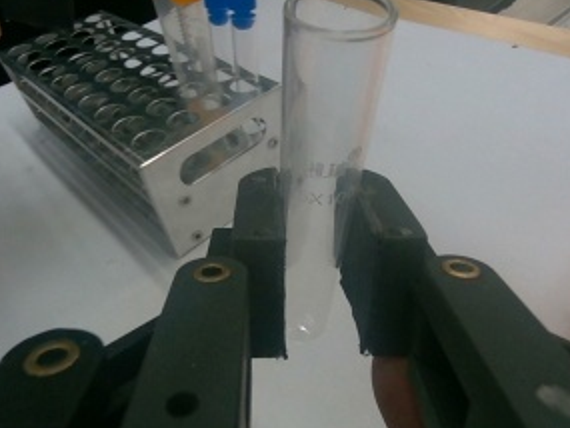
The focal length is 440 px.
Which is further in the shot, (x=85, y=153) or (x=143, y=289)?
(x=85, y=153)

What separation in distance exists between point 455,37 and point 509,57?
0.206 feet

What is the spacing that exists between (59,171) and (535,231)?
0.35 m

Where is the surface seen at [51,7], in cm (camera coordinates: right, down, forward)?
(-12.4, -11.0, 22.7)

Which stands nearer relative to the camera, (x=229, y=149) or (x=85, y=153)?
(x=229, y=149)

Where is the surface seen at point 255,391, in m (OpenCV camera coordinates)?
(-0.014, 0.085, 0.208)

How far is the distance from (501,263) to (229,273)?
0.699 ft

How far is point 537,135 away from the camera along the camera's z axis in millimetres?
313

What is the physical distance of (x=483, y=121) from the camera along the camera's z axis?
1.088ft

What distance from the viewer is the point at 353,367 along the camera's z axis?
211 mm

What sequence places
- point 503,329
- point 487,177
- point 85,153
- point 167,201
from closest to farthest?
point 503,329, point 167,201, point 487,177, point 85,153

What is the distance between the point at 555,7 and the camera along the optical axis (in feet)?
6.46

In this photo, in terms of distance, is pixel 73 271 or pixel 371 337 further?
pixel 73 271

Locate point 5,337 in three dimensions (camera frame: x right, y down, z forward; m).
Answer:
(-0.161, 0.071, 0.246)

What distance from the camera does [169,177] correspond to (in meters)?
0.24

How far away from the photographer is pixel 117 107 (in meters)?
0.27

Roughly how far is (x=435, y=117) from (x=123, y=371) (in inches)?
12.86

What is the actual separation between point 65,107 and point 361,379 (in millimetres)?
241

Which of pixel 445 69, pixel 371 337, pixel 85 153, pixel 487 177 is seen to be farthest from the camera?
pixel 445 69

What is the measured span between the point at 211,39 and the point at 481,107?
0.22 metres

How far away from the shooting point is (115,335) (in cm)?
23.9

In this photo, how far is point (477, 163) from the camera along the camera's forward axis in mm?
300

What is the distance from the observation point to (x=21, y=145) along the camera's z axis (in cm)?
38.5
